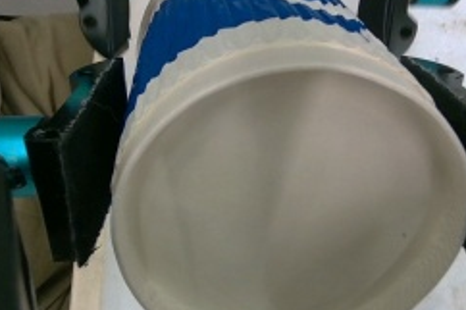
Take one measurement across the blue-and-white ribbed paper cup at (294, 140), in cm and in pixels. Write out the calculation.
Actual span: about 5.4 cm
Edge pixels: (122, 140), (457, 140)
Span in the image = 457 - 122 = 335 px
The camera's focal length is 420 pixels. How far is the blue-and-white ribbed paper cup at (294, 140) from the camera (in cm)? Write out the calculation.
Distance from the camera = focal length * actual span / span in the image = 420 * 5.4 / 335 = 6.8 cm
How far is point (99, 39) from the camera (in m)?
0.114
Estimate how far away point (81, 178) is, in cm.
7.9
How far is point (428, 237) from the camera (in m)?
0.077
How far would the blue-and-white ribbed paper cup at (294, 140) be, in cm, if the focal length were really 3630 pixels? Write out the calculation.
Distance from the camera = focal length * actual span / span in the image = 3630 * 5.4 / 335 = 58.5 cm
